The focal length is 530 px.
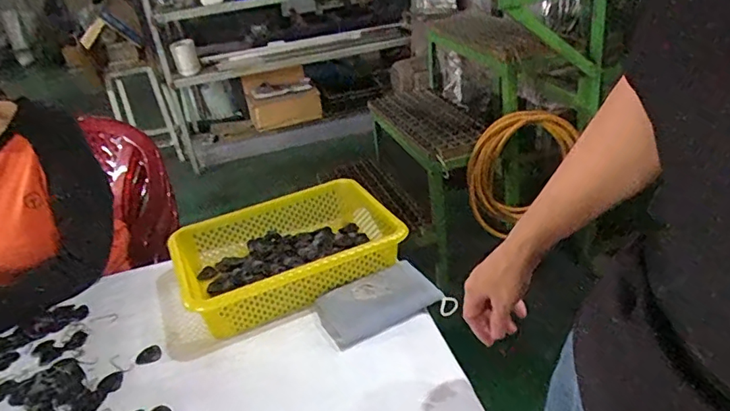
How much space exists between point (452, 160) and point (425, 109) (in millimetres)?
777

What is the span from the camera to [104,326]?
852mm

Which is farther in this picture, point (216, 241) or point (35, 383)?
point (216, 241)

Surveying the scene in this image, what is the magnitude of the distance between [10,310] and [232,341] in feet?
1.295

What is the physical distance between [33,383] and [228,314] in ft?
0.957

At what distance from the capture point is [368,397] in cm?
66.2

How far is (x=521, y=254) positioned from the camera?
1.697 feet

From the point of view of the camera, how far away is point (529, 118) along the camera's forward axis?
1.485 m

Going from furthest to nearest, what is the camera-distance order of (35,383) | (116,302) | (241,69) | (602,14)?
1. (241,69)
2. (602,14)
3. (116,302)
4. (35,383)

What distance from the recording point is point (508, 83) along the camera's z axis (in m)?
1.508

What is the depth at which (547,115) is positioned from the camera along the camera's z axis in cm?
148.6

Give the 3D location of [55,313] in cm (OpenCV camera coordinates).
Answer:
(-52.3, 18.2, 89.0)

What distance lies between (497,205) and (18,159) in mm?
1205

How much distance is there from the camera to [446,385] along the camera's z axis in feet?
2.150

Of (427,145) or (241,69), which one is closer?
(427,145)

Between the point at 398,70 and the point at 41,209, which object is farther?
the point at 398,70

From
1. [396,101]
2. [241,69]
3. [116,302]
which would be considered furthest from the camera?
[241,69]

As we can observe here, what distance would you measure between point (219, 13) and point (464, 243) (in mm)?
1757

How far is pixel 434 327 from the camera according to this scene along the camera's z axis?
29.19 inches

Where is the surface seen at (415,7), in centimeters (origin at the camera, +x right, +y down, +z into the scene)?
(25.6, -100.6, 267.6)

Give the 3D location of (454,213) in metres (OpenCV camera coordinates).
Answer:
(0.273, 0.025, 1.600)

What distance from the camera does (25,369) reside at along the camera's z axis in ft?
2.539

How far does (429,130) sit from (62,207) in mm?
1521
